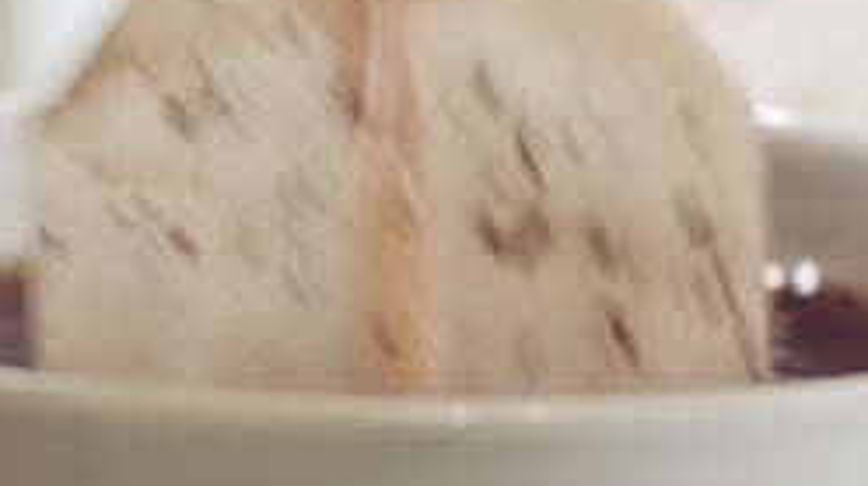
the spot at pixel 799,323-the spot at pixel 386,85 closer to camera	spot at pixel 386,85
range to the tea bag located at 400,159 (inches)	11.0
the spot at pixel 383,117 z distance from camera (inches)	11.1
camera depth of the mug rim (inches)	10.1
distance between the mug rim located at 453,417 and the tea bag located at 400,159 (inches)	1.1
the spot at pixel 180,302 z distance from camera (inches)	11.1
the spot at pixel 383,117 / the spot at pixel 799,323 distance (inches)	2.1
